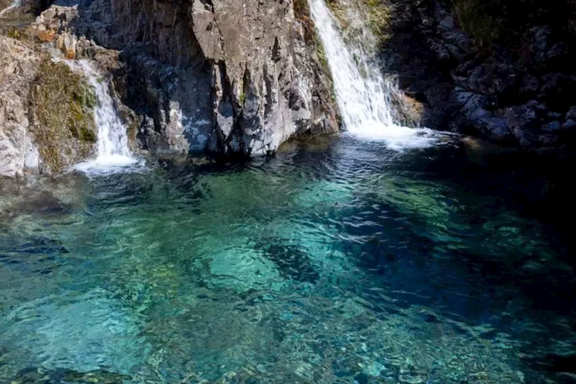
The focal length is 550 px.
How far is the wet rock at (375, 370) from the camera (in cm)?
878.9
